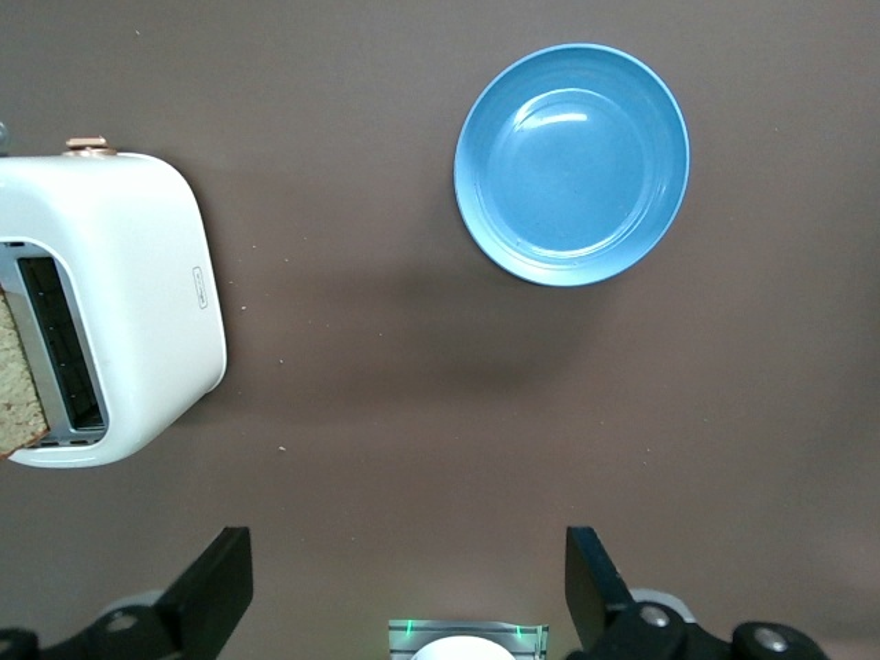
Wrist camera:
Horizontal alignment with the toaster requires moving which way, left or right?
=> left
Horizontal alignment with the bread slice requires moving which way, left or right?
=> left
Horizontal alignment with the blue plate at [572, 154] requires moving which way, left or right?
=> right
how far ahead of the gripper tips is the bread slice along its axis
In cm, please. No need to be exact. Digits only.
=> 20
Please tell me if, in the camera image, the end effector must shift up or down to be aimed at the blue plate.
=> up
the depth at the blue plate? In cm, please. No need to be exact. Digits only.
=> 47
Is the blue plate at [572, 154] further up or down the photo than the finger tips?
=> up
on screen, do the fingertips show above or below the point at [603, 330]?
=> below
